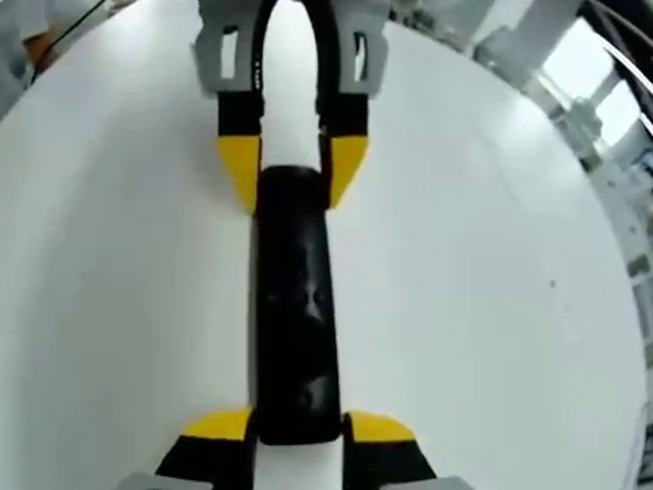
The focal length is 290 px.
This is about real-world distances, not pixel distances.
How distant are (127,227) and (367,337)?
0.483ft

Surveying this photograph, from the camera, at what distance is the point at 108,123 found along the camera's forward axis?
0.166m

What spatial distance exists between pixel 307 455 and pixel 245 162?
14.6 centimetres

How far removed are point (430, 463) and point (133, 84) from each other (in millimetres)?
372

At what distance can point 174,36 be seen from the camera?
259 mm

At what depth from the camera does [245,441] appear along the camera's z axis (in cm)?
7.4

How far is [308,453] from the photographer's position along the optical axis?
111 millimetres

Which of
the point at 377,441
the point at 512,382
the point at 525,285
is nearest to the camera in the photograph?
the point at 377,441

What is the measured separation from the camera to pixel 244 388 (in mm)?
118

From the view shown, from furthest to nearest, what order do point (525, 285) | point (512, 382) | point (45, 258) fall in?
point (525, 285) → point (512, 382) → point (45, 258)

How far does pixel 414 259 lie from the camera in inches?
7.28

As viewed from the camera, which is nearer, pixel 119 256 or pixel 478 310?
pixel 119 256

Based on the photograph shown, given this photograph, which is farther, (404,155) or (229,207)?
(404,155)

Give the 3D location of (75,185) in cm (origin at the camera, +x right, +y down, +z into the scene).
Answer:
(-16.2, -4.4, 13.5)

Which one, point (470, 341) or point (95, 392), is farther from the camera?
point (470, 341)

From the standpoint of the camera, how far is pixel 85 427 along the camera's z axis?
0.080 meters

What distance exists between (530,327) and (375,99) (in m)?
0.264

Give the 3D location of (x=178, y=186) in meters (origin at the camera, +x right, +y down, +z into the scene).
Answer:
(-0.088, -0.037, 0.157)

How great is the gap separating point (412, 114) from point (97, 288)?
1.046 ft

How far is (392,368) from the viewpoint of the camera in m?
0.145

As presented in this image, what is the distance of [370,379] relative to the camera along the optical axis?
138mm

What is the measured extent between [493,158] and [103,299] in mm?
402

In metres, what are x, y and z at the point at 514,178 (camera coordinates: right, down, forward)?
(0.240, -0.088, 0.307)
